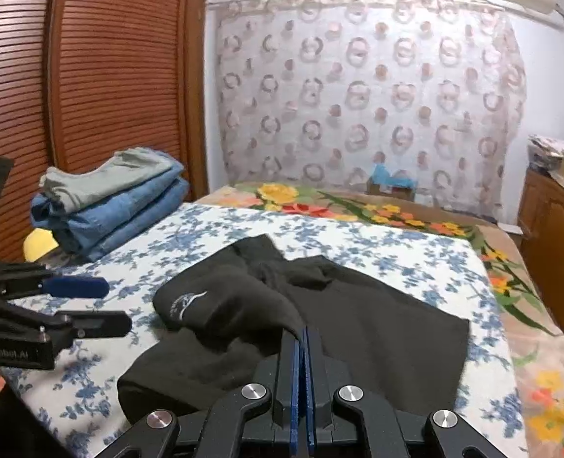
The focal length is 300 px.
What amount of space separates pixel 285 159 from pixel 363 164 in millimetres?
584

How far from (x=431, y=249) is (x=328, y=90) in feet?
6.09

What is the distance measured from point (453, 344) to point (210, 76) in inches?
98.68

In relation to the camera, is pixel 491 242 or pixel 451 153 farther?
pixel 451 153

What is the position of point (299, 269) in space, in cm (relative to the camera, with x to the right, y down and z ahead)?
(2.0, 4.7, 34.5)

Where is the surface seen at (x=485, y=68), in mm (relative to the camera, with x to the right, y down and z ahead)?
(1315, -1102, 1469)

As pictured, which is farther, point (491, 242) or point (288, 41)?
point (288, 41)

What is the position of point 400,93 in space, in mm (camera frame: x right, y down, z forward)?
(779, -931, 1803)

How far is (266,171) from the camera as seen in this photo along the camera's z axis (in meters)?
2.37

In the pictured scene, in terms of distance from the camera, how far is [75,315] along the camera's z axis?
0.482 feet

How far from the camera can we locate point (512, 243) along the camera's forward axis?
3.410 ft

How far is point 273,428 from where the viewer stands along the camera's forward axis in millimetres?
65

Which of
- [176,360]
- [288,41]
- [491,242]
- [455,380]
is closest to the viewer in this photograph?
[176,360]

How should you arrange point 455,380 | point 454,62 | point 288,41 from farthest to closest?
point 288,41
point 454,62
point 455,380

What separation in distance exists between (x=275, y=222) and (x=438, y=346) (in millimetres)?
333

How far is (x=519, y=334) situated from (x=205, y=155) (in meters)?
2.43

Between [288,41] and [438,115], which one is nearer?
[438,115]

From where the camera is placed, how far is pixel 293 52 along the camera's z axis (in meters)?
1.94

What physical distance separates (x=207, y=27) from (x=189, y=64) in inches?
45.02

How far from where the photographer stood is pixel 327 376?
83mm

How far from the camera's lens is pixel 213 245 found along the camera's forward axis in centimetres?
43.5

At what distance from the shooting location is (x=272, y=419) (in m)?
0.07

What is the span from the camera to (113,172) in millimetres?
477
